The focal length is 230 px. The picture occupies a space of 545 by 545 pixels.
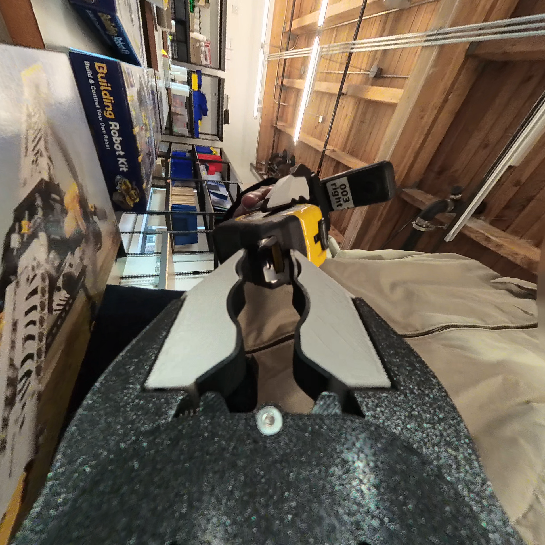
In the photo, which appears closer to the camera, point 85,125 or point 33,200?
point 33,200

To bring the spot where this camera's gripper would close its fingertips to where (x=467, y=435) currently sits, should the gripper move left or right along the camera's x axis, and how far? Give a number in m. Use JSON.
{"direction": "right", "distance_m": 0.046}

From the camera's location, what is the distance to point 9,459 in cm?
7.7

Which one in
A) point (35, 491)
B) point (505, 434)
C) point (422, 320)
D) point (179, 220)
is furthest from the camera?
point (179, 220)

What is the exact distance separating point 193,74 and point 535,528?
20.731ft

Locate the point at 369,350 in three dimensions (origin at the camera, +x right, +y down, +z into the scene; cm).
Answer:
(3.1, 2.5, 7.2)

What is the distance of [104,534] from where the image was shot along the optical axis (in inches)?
1.47

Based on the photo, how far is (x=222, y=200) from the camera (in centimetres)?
339.9

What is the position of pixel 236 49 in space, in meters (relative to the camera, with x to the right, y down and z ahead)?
(-0.790, -4.823, 4.952)

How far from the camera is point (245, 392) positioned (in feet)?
0.830

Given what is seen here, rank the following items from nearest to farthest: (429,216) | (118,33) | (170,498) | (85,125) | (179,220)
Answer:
(170,498)
(85,125)
(118,33)
(429,216)
(179,220)

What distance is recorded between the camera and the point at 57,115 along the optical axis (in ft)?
0.417

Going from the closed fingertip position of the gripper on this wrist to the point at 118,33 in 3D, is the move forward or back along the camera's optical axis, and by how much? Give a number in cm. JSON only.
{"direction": "forward", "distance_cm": 23.7}

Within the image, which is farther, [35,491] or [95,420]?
[35,491]

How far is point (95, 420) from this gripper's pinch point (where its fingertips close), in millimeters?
118

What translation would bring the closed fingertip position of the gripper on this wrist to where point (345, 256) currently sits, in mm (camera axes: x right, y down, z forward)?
(147, -18, 307)

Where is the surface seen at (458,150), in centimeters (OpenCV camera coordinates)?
(186.5, -122.3, 228.8)

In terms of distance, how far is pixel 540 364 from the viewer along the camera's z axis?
0.738 feet

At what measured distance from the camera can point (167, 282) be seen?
6.291 feet

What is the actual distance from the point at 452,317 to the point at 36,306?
0.374 meters

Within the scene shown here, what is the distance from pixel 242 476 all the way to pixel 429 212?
2.431 metres

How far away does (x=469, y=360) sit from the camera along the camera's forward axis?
23.6 cm

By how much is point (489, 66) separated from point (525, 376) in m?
3.122

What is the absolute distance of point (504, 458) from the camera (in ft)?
0.609

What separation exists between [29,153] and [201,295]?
0.324 ft

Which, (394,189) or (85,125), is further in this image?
(394,189)

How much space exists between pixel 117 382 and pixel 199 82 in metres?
6.319
